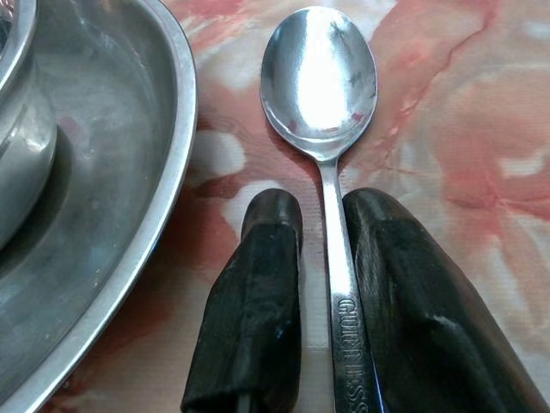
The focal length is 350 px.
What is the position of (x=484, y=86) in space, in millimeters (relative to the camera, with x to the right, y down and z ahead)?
(74, -42, 124)

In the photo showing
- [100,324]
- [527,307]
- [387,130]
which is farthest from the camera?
[387,130]

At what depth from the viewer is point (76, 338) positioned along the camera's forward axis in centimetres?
6.2

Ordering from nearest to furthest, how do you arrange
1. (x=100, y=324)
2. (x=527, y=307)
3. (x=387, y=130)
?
(x=100, y=324)
(x=527, y=307)
(x=387, y=130)

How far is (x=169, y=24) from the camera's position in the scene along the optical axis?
0.106 meters

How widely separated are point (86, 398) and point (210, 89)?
101mm

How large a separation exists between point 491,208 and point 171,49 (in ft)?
0.340

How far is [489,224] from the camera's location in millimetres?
99

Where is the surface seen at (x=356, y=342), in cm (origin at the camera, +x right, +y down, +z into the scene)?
(1.8, 3.1, 7.8)

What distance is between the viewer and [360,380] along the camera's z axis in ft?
0.240

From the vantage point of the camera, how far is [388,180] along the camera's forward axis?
11.2cm

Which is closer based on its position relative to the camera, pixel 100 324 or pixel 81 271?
pixel 100 324

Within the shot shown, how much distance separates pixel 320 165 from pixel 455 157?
4.3 centimetres

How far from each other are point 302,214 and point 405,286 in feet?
0.161

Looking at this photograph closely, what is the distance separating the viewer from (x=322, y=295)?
95 millimetres

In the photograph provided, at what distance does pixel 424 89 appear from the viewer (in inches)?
4.84

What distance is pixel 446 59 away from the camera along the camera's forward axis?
129 mm

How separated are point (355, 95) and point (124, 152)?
0.081 m

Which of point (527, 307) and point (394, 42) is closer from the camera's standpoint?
point (527, 307)

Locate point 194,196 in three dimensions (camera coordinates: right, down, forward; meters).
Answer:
(-0.025, -0.002, 0.108)

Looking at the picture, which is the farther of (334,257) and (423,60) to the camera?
(423,60)

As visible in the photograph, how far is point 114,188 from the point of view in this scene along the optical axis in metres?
0.111
